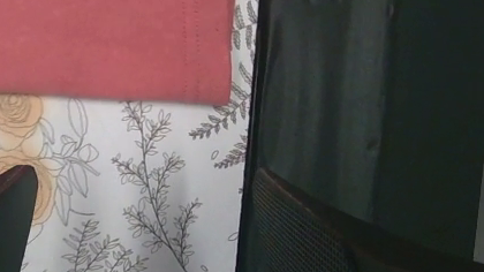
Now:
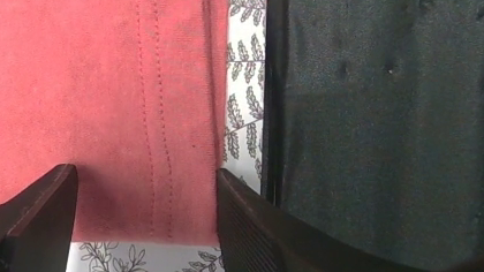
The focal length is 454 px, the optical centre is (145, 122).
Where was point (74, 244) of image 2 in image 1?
[118, 107]
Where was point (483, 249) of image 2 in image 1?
[386, 118]
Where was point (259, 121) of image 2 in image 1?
[254, 24]
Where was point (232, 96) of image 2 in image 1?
[238, 6]
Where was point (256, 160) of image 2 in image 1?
[251, 51]
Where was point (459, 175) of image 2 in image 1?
[373, 68]
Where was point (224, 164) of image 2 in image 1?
[230, 52]
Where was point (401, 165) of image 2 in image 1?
[340, 60]
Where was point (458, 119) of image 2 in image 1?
[373, 32]
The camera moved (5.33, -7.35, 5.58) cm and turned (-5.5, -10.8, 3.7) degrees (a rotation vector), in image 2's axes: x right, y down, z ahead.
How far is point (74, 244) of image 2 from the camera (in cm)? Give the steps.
Same point in image 1: (118, 107)
Lens distortion: small
Without the rotation = (118, 107) rotated by (5.5, 10.8, -3.7) degrees = (202, 62)
Disparity in y = 62 − 244 = -182 px
Pixels from centre = 62 − 122 = -60 px
Depth = (focal length × move down − pixels from centre × move ahead) / disparity = (454 × (-7.35) − (-60) × 5.58) / (-182) = (-3336.9 − (-334.8)) / (-182) = -3002.1 / (-182) = 16.5 cm
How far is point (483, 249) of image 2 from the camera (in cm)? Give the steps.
Same point in image 1: (386, 118)
Lens distortion: too large to triangulate
Estimated depth ≈ 14.5 cm
